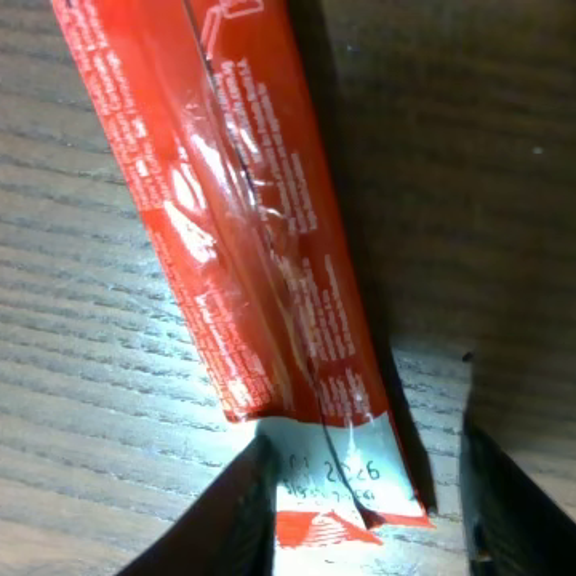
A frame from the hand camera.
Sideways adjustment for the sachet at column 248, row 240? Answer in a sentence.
The off-center distance of the sachet at column 248, row 240 from the gripper centerline is 1.6 cm left.
